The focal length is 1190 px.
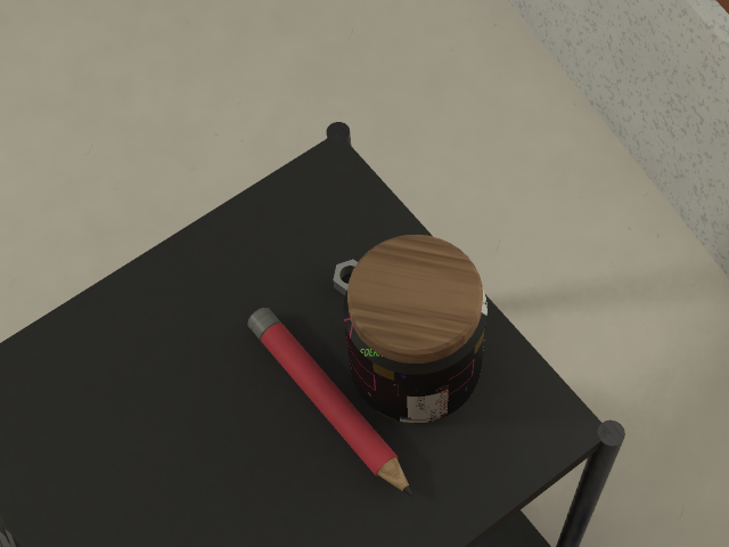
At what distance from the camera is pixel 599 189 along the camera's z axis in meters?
1.110

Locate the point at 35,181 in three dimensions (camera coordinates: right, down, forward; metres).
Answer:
(-0.314, -0.088, 1.141)

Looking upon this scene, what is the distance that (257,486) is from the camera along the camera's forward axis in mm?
682

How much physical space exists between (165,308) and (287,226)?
0.307ft

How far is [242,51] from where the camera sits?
120.7 cm

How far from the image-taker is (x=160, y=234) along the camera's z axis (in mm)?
1107

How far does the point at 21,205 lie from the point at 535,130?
49.6cm

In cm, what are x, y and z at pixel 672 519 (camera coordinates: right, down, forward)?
(25.0, 19.9, 95.7)

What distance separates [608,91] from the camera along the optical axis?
3.642 ft

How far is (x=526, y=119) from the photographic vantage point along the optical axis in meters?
1.153

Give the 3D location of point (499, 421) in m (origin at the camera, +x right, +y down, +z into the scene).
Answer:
(0.079, 0.087, 0.694)

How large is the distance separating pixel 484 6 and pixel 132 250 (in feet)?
1.444

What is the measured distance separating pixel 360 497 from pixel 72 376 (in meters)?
0.191

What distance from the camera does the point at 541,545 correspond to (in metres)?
0.937

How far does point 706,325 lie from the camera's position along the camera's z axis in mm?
1039

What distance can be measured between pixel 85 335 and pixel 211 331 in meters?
0.077

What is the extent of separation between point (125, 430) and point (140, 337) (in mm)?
60

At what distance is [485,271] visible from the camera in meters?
1.074
